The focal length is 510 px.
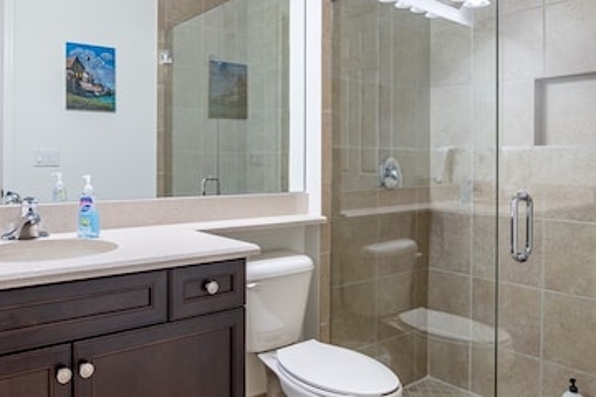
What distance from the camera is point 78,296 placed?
3.87 ft

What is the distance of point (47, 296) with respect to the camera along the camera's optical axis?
1.13 m

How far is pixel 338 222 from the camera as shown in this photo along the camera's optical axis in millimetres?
2412

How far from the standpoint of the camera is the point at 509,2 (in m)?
2.40

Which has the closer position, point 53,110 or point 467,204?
point 53,110

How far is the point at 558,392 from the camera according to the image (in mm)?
2376

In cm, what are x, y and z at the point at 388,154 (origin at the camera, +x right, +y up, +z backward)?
(40, 21, -248)

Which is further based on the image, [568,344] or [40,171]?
[568,344]

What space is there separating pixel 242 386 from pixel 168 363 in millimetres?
291

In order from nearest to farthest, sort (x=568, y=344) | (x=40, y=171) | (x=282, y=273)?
(x=40, y=171)
(x=282, y=273)
(x=568, y=344)

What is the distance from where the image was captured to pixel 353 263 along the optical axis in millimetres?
2477

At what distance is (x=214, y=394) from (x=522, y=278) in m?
1.56

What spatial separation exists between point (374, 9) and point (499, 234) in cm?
114

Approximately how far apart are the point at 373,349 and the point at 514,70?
4.67 feet

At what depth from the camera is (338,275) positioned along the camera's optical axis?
8.00 feet

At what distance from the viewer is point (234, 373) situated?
155 cm

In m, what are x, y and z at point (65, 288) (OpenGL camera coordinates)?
(-0.56, -0.22, -1.16)

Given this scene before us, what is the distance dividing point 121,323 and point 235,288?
0.38 metres

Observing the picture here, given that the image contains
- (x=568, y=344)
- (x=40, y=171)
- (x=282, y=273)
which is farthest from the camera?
(x=568, y=344)

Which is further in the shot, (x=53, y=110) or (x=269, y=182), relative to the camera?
(x=269, y=182)

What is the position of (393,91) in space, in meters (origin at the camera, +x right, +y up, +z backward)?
(0.43, 0.51, -2.47)

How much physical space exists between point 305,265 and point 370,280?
21.1 inches

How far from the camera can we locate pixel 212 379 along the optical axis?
1494mm
